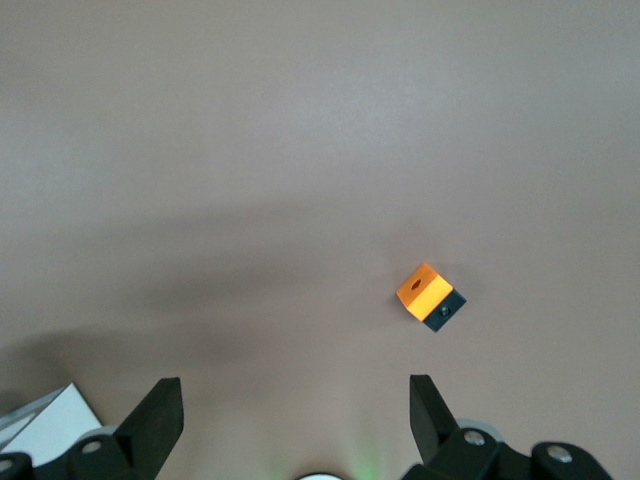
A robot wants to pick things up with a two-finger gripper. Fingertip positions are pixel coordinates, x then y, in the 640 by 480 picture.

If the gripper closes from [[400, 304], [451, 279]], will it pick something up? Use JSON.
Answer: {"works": true}

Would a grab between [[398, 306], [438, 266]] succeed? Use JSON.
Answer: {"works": true}

